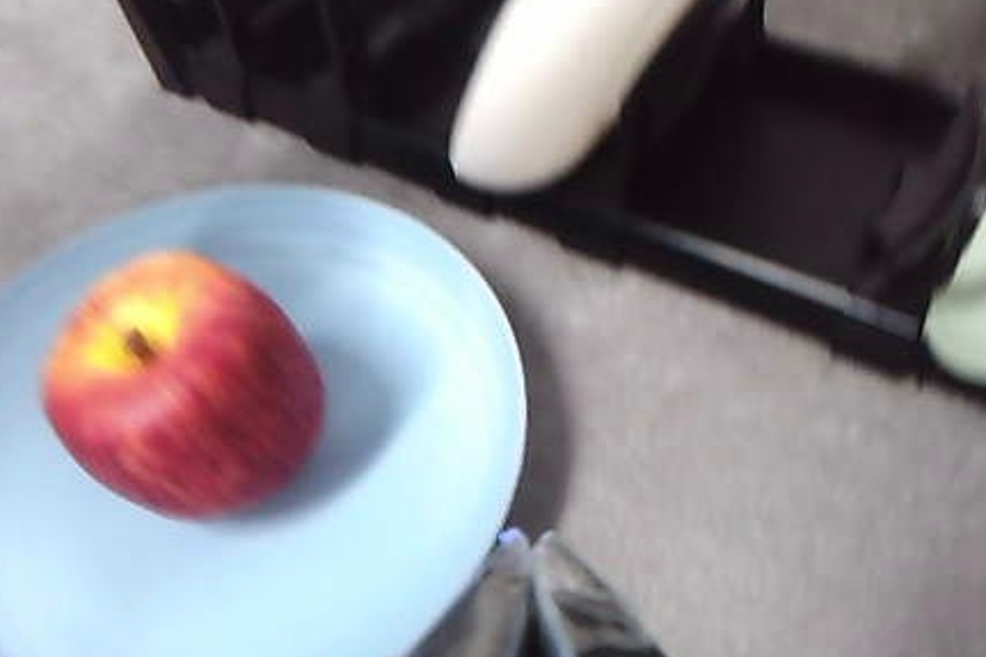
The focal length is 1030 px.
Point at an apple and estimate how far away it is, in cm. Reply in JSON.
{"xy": [181, 383], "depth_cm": 26.6}
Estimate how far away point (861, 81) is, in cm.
37.1
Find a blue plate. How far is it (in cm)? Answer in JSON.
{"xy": [65, 626], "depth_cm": 29.9}
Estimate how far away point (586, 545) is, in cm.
30.0
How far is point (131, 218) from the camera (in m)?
0.36
